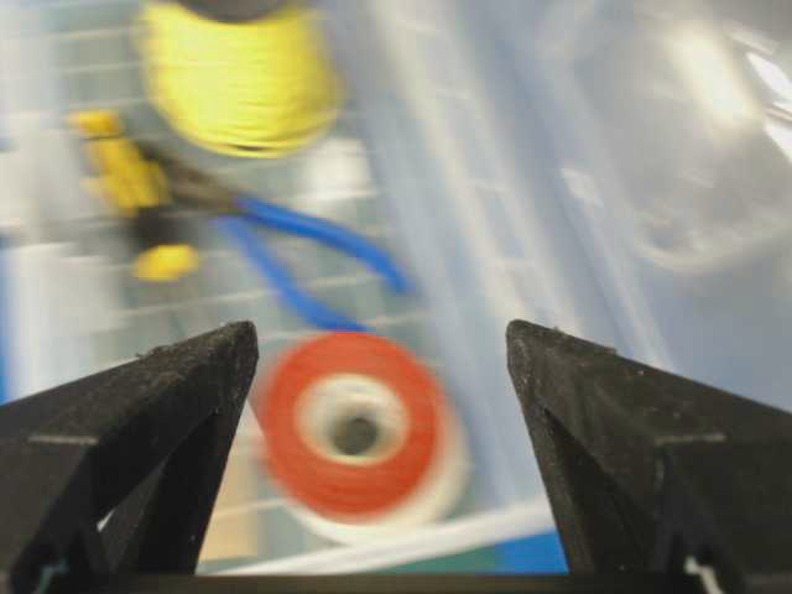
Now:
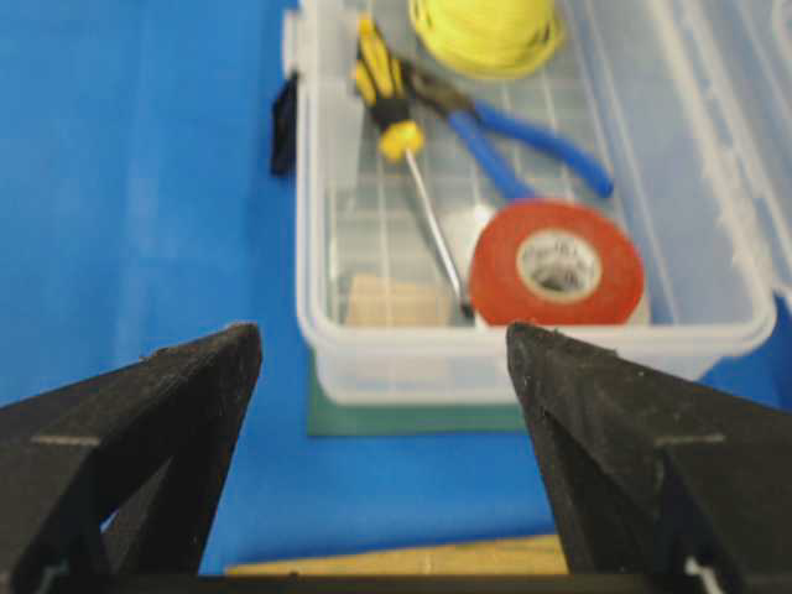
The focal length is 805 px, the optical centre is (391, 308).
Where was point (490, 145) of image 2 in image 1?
[271, 253]
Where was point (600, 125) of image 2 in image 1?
[393, 202]
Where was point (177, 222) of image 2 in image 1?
out of view
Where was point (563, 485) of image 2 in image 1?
on the gripper
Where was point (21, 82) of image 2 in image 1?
out of view
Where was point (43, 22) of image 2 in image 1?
out of view
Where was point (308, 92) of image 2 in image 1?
[22, 268]
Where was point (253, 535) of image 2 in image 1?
out of view
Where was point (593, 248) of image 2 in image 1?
[389, 388]
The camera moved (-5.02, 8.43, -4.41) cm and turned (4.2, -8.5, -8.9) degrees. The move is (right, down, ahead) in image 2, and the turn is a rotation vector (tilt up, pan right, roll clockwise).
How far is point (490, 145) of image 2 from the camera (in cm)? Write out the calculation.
Same point in image 1: (271, 253)
Lens distortion: small
Corrected for the turn = (271, 253) rotated by (-4.2, 8.5, 8.9) degrees = (396, 304)
Shift in y = 304 - 145 = 159 px
Pixels from centre = 304 - 308 = -4 px
Depth = (focal length * move down - pixels from centre * move ahead) / shift = (805 * 8.43 - (-4) * (-4.41)) / 159 = (6786.15 - 17.64) / 159 = 6768.51 / 159 = 42.6 cm
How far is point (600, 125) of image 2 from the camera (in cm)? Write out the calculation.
Same point in image 1: (393, 202)
Lens distortion: small
Corrected for the turn = (393, 202) rotated by (-4.2, 8.5, 8.9) degrees = (524, 271)
Shift in y = 271 - 125 = 146 px
Pixels from centre = 271 - 308 = -37 px
Depth = (focal length * move down - pixels from centre * move ahead) / shift = (805 * 8.43 - (-37) * (-4.41)) / 146 = (6786.15 - 163.17) / 146 = 6622.98 / 146 = 45.4 cm
